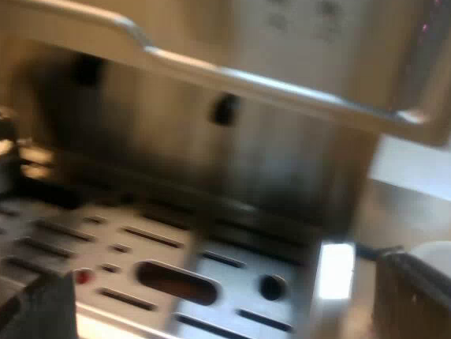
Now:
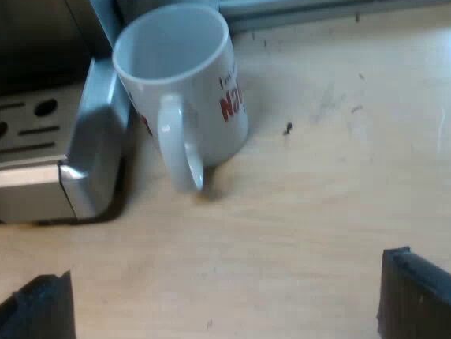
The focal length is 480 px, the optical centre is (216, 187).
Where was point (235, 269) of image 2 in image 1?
out of view
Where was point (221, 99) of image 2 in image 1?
out of view
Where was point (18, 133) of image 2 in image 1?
[234, 311]
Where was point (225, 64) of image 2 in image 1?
out of view
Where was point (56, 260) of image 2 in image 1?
out of view
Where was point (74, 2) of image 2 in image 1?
[351, 187]
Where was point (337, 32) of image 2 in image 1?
out of view
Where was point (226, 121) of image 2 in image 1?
out of view
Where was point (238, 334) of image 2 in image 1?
out of view
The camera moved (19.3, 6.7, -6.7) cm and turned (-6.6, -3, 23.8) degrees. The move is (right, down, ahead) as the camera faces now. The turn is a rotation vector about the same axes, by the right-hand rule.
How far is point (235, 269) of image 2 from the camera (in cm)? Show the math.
Same point in image 1: out of view, so can't triangulate
Depth by eye ≈ 32.1 cm
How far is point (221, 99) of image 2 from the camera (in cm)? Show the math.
Same point in image 1: out of view, so can't triangulate
Depth by eye ≈ 33.2 cm
